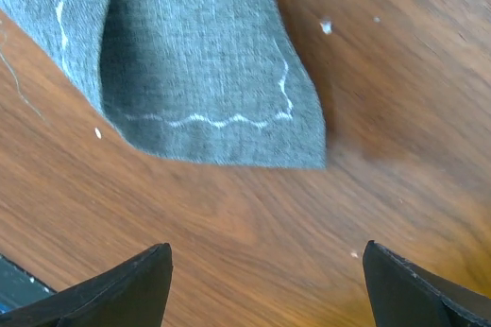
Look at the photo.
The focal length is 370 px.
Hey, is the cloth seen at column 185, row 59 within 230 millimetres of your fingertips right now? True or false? True.
